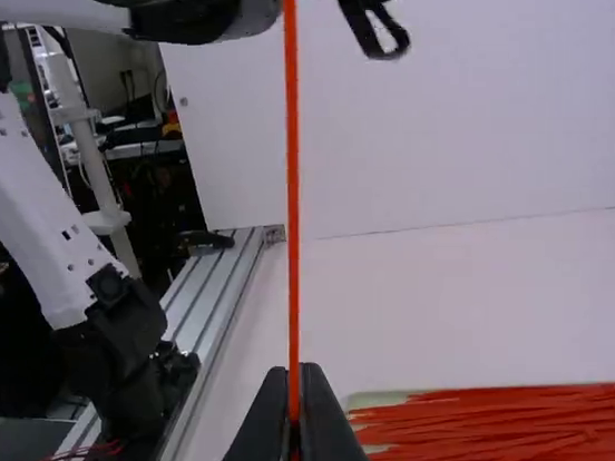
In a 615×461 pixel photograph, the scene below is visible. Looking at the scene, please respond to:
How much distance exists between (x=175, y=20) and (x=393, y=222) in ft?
2.113

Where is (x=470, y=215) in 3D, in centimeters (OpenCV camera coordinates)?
(29.3, -2.7, 79.3)

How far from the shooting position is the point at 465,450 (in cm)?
39.5

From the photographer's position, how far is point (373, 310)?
0.613 m

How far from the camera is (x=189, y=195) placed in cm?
164.8

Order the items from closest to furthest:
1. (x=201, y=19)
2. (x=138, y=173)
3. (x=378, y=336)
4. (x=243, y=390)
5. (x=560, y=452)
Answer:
(x=201, y=19) < (x=560, y=452) < (x=243, y=390) < (x=378, y=336) < (x=138, y=173)

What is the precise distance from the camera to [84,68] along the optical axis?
4.394ft

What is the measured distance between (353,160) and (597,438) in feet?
1.706

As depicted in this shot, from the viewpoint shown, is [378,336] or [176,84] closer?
[378,336]

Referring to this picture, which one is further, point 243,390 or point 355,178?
point 355,178

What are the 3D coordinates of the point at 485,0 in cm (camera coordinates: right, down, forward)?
(26.5, -34.4, 65.3)

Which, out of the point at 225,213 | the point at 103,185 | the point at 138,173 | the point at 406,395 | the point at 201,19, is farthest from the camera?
the point at 138,173

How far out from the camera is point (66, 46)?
1.251 metres

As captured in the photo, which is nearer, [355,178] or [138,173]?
[355,178]

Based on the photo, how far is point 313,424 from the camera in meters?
0.066

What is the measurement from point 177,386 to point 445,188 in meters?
0.550

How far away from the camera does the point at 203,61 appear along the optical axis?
721mm

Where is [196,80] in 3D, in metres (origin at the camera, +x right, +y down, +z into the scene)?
(-0.189, -0.255, 0.737)

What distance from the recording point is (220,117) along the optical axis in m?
0.760

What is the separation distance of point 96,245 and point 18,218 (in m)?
0.065

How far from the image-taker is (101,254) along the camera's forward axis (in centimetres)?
37.8

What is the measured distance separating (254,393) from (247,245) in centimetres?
32.6

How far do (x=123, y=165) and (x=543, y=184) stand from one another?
141.4cm
